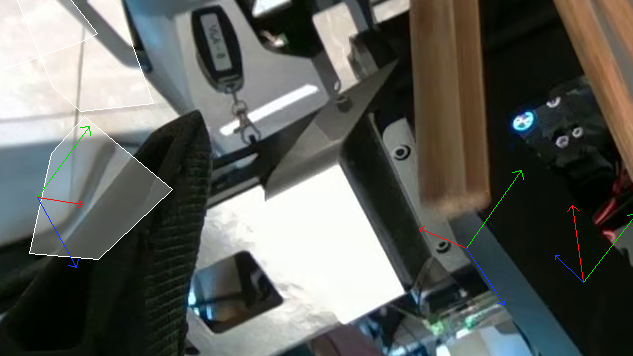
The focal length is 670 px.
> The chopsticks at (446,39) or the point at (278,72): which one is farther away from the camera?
the point at (278,72)
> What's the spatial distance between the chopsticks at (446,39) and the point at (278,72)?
approx. 25.0 in
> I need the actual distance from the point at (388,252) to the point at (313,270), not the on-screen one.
approx. 2.0 in
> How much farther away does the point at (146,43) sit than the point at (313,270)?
approx. 7.6 in
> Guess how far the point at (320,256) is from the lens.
approx. 17.1 in
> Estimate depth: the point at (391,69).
approx. 16.9 in
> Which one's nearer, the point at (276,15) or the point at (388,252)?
the point at (388,252)
